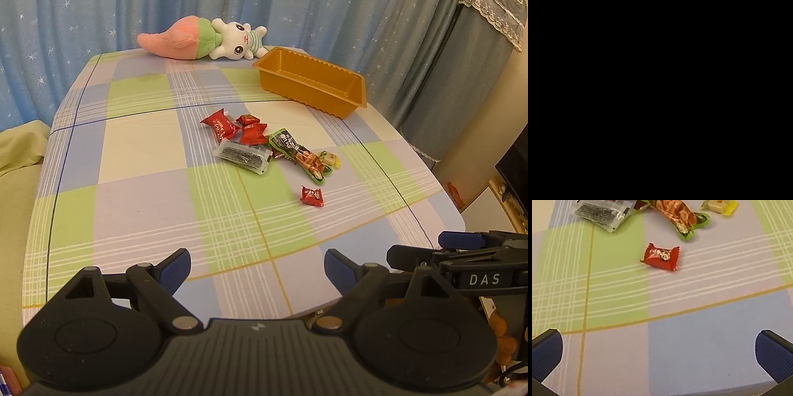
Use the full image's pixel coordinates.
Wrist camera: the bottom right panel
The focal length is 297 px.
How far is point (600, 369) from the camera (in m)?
0.278
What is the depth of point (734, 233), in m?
0.349
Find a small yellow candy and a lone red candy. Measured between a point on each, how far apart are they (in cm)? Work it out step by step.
Small yellow candy: at (720, 204), depth ≈ 36.8 cm
Lone red candy: at (661, 257), depth ≈ 32.9 cm
Offset across the image ≈ 10.2 cm
Depth offset = 36.8 - 32.9 = 3.9 cm
Straight-line distance = √(offset across the image² + depth offset²) = √(10.2² + 3.9²) = 10.9 cm
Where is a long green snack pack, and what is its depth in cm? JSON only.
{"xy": [670, 203], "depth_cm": 35.5}
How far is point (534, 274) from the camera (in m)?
0.374
